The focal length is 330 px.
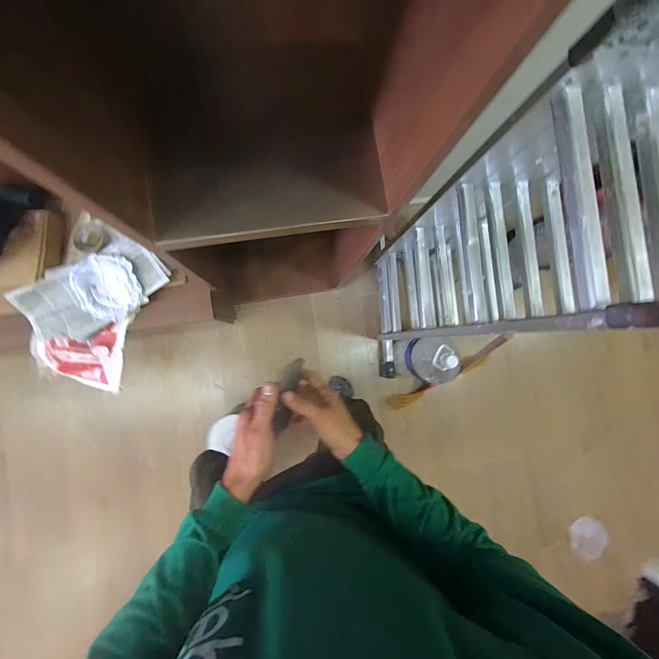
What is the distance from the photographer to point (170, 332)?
132.0 cm

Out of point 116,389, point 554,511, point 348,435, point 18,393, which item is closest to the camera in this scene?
point 348,435

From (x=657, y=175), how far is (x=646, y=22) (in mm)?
199

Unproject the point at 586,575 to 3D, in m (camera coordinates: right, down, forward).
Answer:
(1.121, 1.069, 1.481)

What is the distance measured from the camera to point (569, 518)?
4.871ft

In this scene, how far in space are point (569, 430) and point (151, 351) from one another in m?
1.859

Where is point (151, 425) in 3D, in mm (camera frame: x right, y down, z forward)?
(-702, 373, 1317)

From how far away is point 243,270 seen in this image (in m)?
1.291

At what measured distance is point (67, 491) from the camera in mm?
1328

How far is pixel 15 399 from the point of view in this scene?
1.253 m

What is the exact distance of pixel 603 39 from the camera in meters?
0.354

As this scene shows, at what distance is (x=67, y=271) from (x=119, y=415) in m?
0.653

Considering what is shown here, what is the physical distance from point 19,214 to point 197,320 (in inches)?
24.29

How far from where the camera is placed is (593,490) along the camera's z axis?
151.4 centimetres

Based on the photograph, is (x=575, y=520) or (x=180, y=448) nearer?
(x=180, y=448)

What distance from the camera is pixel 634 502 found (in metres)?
1.518

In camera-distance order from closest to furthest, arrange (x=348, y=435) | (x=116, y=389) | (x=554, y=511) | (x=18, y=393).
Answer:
(x=348, y=435), (x=116, y=389), (x=18, y=393), (x=554, y=511)

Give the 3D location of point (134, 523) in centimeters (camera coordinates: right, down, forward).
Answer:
(-73.4, 72.6, 127.6)

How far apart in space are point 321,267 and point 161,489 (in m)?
1.057

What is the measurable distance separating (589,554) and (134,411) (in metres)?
2.033

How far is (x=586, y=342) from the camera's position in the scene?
1.463 metres

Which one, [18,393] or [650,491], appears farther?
[650,491]

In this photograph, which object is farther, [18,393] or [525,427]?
[525,427]
